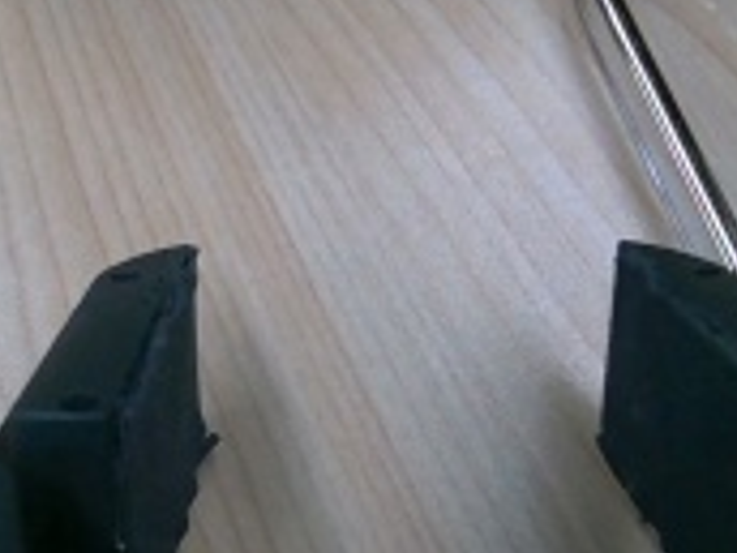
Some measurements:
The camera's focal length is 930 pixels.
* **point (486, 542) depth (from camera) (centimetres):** 10.3
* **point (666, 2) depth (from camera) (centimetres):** 14.5
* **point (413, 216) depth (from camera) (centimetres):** 12.4
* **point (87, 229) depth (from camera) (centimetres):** 12.2
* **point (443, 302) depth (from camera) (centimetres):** 11.8
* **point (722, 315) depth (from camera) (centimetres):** 7.7
